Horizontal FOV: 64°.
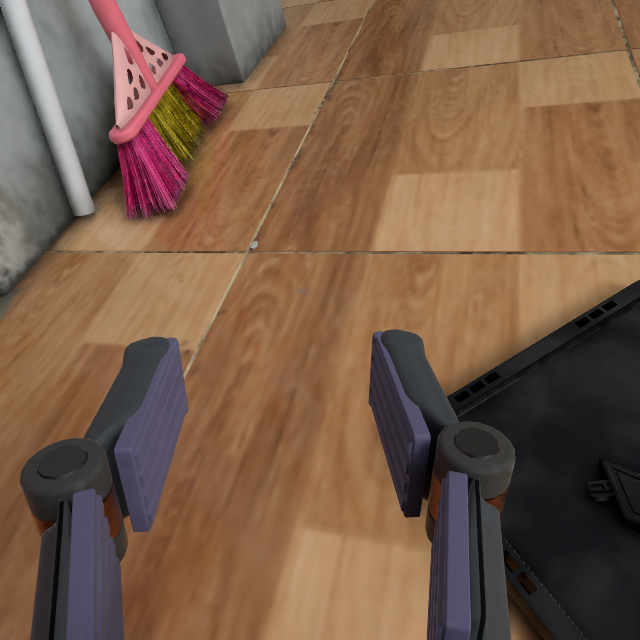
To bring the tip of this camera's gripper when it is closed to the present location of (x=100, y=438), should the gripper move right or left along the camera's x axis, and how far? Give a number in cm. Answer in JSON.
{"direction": "left", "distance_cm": 3.3}

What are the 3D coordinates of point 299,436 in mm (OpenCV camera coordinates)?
(-15, 85, 373)

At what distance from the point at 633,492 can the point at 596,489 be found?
0.059ft

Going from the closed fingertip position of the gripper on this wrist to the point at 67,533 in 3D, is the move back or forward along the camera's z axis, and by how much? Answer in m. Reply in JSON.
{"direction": "back", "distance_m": 0.051}

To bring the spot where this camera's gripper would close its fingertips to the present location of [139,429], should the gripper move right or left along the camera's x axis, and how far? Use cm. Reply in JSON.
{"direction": "left", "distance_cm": 2.6}

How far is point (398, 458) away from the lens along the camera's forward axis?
116 mm

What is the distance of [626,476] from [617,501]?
0.054 ft

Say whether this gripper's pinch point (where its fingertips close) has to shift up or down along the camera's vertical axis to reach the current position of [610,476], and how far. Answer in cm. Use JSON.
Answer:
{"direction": "down", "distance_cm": 6.8}

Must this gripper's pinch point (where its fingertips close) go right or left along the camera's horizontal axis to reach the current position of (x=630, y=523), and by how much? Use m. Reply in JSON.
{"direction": "right", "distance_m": 0.177}

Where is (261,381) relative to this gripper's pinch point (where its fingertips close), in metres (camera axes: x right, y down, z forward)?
(-0.036, 0.030, 0.281)

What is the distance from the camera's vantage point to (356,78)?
77.8 cm

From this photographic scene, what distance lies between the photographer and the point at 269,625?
29.2 cm

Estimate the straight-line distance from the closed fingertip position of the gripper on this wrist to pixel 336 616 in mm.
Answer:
214

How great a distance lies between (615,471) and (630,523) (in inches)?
1.13

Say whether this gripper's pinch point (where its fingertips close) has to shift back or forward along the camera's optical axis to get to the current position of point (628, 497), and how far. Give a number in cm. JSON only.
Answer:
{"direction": "forward", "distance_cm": 14.4}

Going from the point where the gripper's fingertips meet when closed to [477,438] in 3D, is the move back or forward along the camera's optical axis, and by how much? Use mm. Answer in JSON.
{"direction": "back", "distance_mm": 34}

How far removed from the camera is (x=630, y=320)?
368mm

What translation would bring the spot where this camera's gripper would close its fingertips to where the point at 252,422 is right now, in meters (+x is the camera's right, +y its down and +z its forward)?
(-0.040, 0.058, 0.255)

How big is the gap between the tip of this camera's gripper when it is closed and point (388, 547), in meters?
0.215

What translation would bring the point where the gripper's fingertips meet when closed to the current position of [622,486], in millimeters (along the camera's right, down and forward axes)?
(179, 72, 149)
